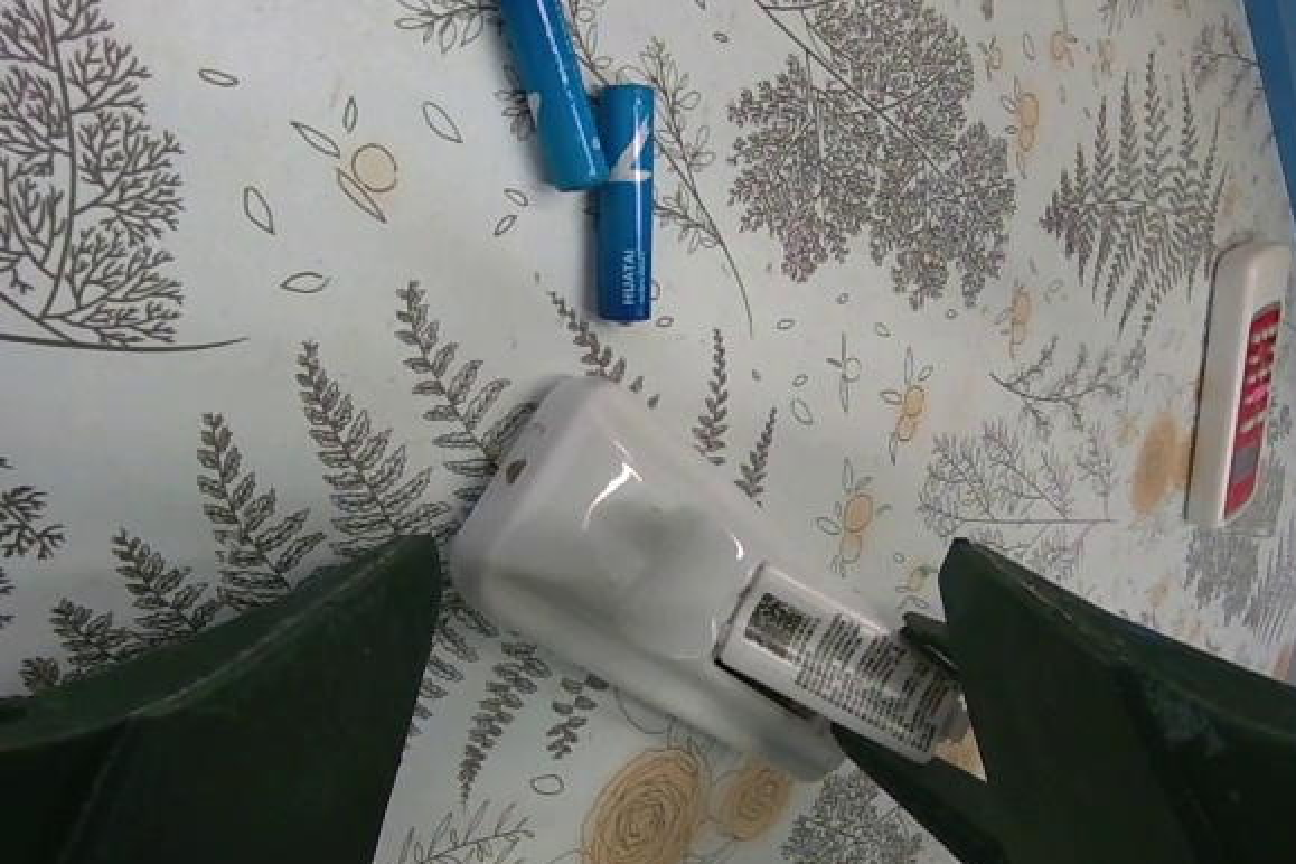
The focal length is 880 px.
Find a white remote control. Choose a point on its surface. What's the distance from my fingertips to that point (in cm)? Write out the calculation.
Where the fingertips would meet: at (690, 562), depth ≈ 14.9 cm
White remote control: at (1250, 278), depth ≈ 37.8 cm
Ahead = object depth - fingertip depth = 37.8 - 14.9 = 22.9 cm
Right of the fingertips ≈ 24.1 cm
Down from the fingertips ≈ -9.5 cm
Straight-line distance = sqrt(ahead^2 + right^2 + down^2) = sqrt(22.9^2 + 24.1^2 + (-9.5)^2) = 34.6 cm
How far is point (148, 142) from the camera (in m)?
0.12
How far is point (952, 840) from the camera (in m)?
0.18
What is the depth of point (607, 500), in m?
0.16
